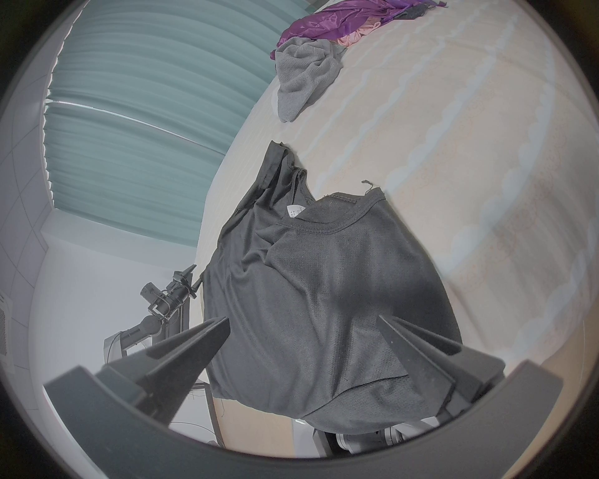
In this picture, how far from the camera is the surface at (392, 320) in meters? approx. 0.076 meters
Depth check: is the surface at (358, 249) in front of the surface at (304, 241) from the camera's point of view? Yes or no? yes
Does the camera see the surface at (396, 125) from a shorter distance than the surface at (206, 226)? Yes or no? yes
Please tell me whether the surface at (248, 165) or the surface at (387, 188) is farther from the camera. the surface at (248, 165)
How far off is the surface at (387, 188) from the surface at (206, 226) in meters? approx. 0.941 meters
